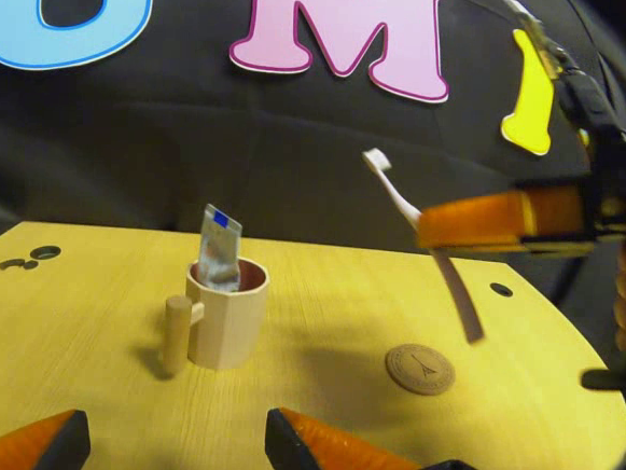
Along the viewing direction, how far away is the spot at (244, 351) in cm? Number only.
29.5
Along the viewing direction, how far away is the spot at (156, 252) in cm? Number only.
47.3
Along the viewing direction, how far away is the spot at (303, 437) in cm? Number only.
11.4
